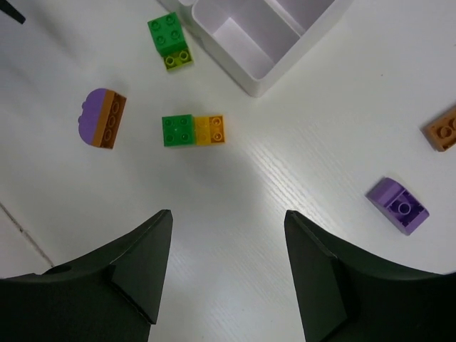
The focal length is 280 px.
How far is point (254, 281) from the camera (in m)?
0.33
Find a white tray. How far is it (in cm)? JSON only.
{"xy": [257, 38], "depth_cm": 30.6}
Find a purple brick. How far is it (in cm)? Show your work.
Location: (392, 199)
Opposite edges: (377, 184), (419, 225)
Size in pixels = √((419 - 377)² + (225 - 184)²) = 59 px
Real size ≈ 6.1 cm
Depth = focal length · real size / size in pixels = 280 · 6.1 / 59 = 28.9 cm
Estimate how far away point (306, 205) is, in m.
0.33
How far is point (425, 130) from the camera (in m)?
0.32
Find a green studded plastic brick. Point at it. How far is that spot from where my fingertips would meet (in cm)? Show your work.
Where the fingertips would meet: at (227, 215), depth ≈ 14.9 cm
Green studded plastic brick: at (178, 127), depth ≈ 28.9 cm
Ahead = object depth - fingertip depth = 28.9 - 14.9 = 14.0 cm
Right of the fingertips ≈ -5.4 cm
Down from the fingertips ≈ -6.9 cm
Total distance = √(ahead² + right² + down²) = √(14.0² + (-5.4)² + (-6.9)²) = 16.5 cm
